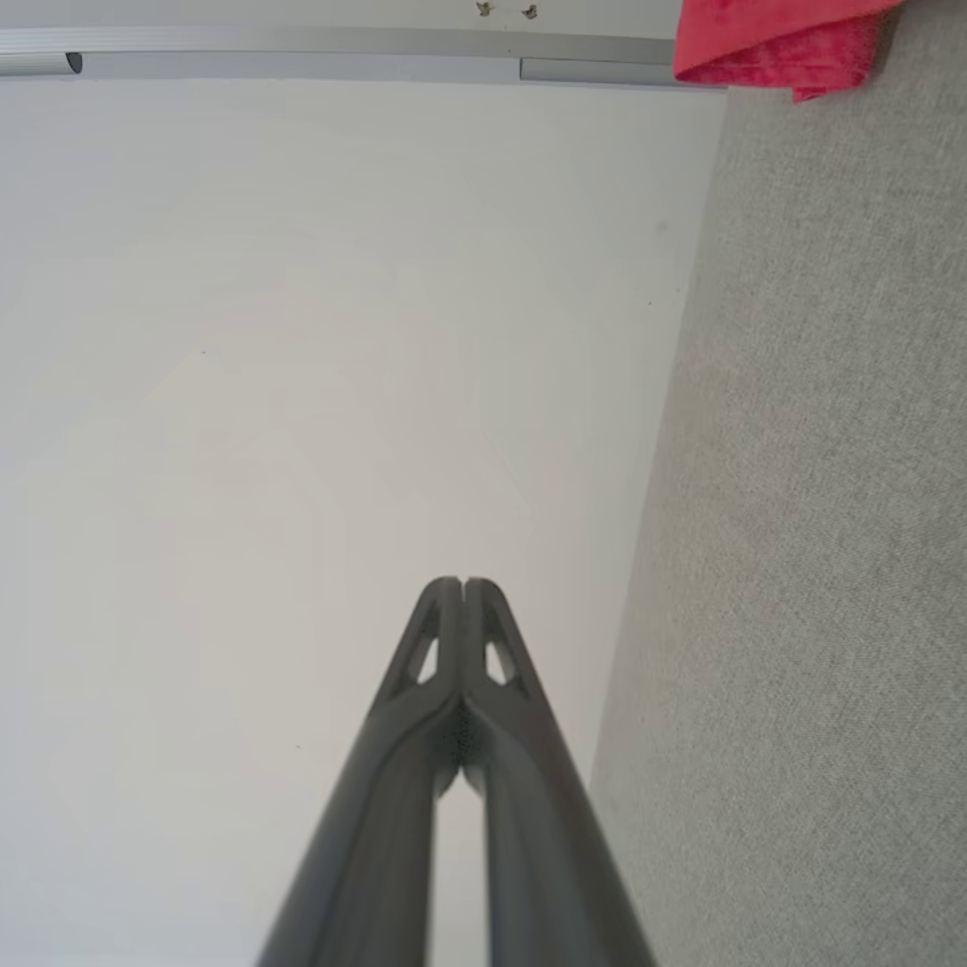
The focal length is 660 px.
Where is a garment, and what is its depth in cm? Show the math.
Pixel: (774, 42)
Edge pixels: (674, 51), (876, 51)
Size in pixels = 876 − 674 = 202 px
Physical size ≈ 6.5 cm
Depth = focal length × physical size ÷ size in pixels = 660 × 6.5 ÷ 202 = 21.2 cm
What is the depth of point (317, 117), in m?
0.501
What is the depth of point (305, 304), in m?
0.554
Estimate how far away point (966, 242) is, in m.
0.156
